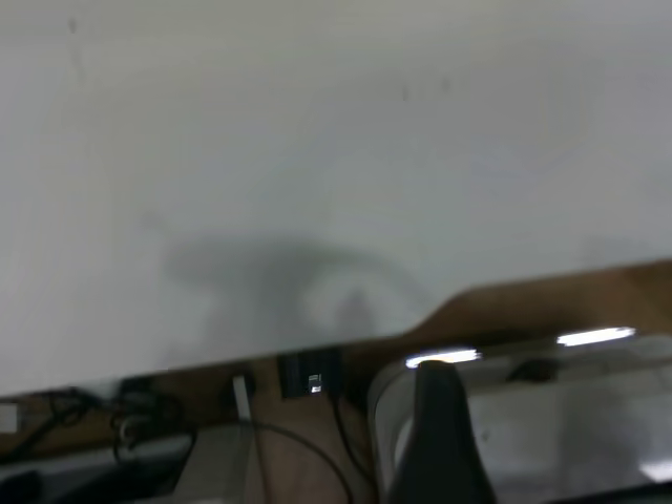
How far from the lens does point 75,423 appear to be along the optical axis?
1.172 m

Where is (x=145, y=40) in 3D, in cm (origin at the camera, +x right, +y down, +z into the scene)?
(-12.3, -13.7, 40.5)

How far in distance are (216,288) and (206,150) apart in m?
0.088

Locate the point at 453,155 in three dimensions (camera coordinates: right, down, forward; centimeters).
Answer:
(7.3, -6.9, 42.5)

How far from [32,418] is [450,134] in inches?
40.99

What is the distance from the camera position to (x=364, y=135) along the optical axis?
0.419m

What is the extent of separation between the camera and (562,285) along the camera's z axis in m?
1.256

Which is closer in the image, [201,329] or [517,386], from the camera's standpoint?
[201,329]

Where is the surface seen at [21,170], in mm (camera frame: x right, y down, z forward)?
(-198, -55, 400)

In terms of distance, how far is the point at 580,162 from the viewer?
43.4 centimetres

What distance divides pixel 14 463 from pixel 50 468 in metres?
0.090

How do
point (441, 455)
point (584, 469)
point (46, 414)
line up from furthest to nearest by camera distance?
1. point (46, 414)
2. point (584, 469)
3. point (441, 455)

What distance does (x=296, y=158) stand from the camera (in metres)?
0.416

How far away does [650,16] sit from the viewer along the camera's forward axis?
434mm

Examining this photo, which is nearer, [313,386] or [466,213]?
[466,213]

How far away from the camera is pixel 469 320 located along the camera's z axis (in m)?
1.245

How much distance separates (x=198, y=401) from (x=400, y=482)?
1.169 metres

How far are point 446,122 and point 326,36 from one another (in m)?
0.096

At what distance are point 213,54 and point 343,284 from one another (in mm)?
168

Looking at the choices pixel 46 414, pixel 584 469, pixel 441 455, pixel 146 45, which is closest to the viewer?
pixel 441 455

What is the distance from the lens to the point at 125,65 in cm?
40.4

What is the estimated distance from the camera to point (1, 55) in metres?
0.397
